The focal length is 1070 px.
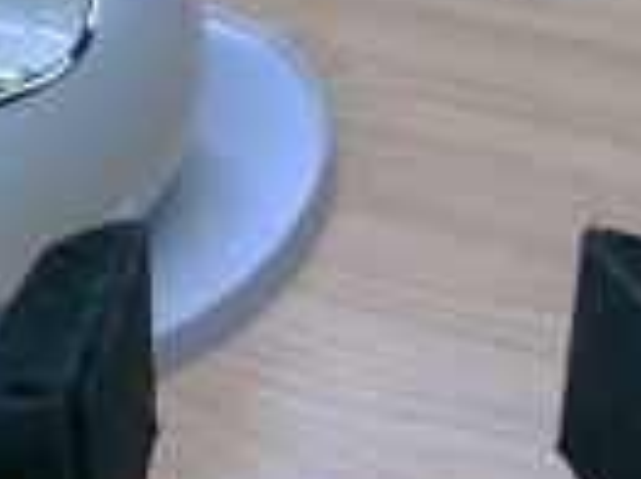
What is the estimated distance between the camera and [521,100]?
0.336 m

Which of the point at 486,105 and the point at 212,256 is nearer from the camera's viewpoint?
the point at 212,256

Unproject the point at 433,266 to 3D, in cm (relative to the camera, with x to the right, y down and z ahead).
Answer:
(3.0, 0.8, 29.1)

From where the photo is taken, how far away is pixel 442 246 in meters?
0.295

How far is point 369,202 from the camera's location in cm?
31.1

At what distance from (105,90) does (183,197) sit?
7.7cm

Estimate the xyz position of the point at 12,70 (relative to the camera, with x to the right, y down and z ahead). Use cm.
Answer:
(-9.0, -4.9, 30.9)

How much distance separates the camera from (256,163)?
0.308 meters

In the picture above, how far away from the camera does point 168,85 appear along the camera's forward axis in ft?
0.813

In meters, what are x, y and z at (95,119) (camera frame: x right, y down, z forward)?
(-0.049, -0.026, 0.229)

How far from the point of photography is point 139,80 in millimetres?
237

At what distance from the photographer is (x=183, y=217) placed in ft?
0.968

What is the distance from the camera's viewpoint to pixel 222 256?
0.928ft

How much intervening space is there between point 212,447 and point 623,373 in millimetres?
179

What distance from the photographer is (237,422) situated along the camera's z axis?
26.2cm

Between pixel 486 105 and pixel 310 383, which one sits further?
pixel 486 105

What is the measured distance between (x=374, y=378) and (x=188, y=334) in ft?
0.159

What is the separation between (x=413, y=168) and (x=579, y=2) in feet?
0.319

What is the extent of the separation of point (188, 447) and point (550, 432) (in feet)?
0.285

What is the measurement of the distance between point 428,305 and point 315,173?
0.167ft
